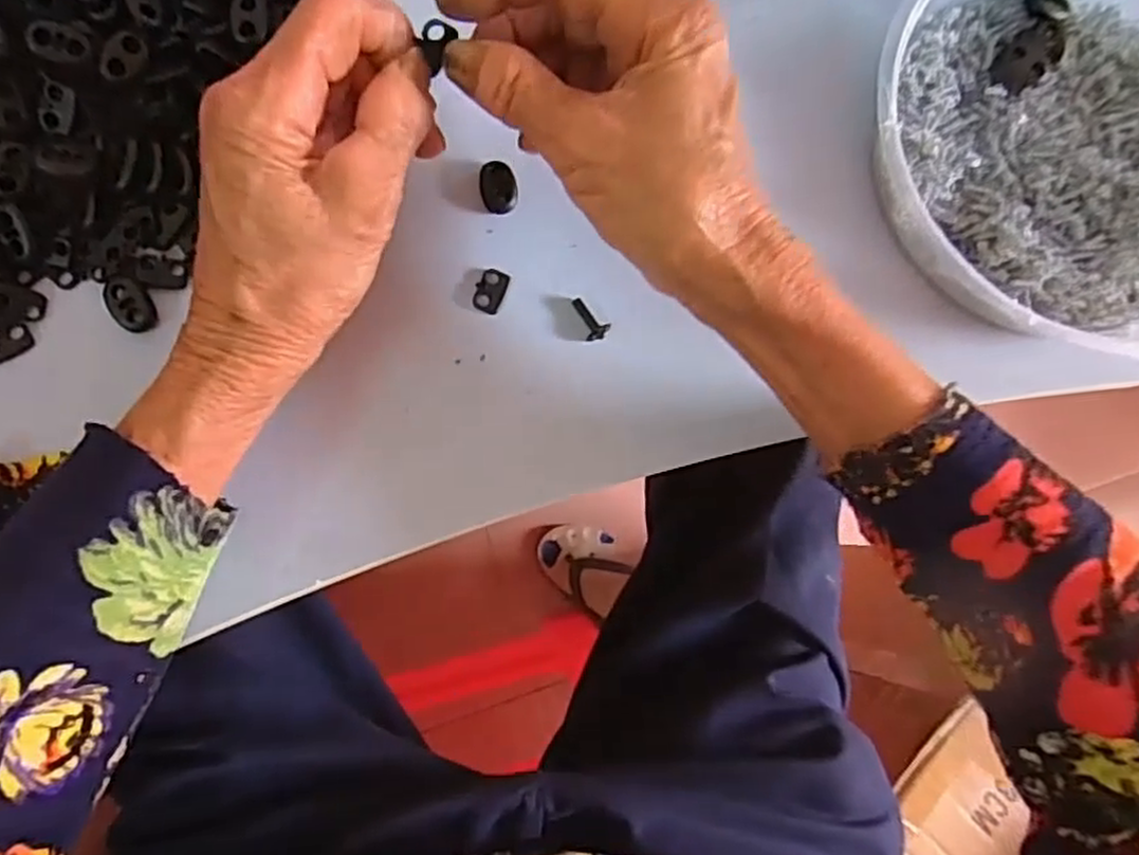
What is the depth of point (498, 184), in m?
0.318
